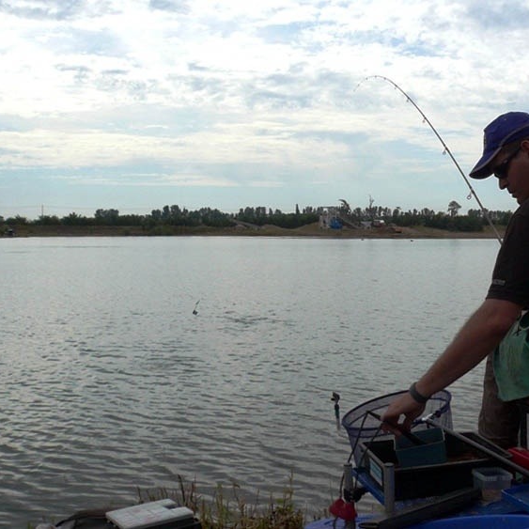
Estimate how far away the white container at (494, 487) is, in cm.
293.4
